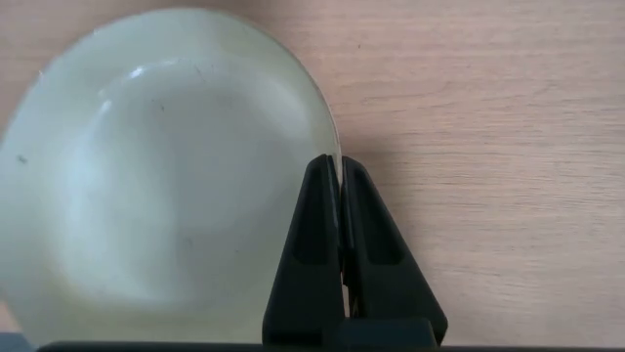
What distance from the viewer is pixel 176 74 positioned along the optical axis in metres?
0.16

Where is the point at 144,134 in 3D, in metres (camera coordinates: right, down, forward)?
(-0.085, -0.021, 0.162)

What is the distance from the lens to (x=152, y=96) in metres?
0.16

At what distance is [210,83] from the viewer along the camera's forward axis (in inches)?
6.06

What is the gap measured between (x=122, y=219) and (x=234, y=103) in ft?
0.27

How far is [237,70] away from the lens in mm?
150

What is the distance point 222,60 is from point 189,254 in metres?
0.10

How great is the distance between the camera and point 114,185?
164 mm

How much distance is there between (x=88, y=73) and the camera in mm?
155

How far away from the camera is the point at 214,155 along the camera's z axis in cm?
15.9

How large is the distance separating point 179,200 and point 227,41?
80 millimetres

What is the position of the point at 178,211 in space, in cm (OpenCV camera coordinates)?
(-6.7, 1.8, 16.1)

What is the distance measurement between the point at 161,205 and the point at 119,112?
0.170 feet

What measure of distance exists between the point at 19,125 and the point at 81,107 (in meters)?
0.03

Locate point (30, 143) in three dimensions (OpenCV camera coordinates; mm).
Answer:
(-136, -16, 155)

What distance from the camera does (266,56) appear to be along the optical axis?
5.67 inches

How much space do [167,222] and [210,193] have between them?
0.03 metres

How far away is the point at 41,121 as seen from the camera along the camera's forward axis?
156 millimetres
